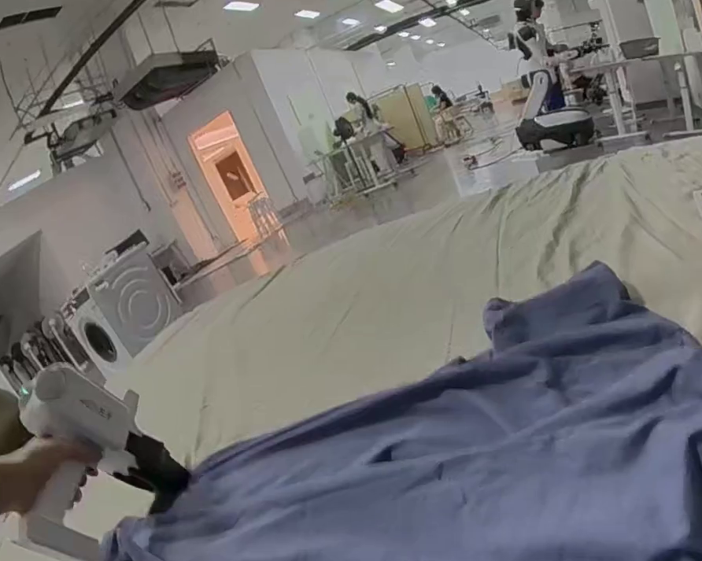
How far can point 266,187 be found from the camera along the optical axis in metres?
7.750

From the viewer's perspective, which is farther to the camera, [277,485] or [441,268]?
[441,268]

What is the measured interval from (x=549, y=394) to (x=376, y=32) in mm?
8134

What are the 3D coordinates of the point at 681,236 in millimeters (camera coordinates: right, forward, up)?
(407, 463, 81)

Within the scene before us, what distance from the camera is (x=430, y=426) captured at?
358 millimetres

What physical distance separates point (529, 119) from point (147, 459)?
13.883ft

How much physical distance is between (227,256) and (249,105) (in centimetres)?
250.2

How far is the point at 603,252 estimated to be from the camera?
515 millimetres

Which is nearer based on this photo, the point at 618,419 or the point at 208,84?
the point at 618,419

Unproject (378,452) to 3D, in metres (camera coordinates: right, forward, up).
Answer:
(0.019, 0.354, -0.142)

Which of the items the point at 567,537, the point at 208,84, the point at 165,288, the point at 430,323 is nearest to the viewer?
the point at 567,537

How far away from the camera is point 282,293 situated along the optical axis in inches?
42.27

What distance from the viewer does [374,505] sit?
0.304 m

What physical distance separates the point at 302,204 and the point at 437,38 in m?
3.480

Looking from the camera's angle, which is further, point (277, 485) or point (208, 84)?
point (208, 84)

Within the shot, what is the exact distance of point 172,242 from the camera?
795.0 cm

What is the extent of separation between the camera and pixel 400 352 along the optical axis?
525mm

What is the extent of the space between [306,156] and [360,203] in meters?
2.216

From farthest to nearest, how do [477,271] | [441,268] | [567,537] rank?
1. [441,268]
2. [477,271]
3. [567,537]

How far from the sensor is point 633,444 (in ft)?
0.706

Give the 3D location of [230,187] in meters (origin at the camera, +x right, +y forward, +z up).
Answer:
(-2.184, 7.998, 1.693)

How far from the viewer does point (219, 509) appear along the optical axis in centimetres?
39.3

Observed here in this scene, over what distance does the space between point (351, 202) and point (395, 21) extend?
3.486m
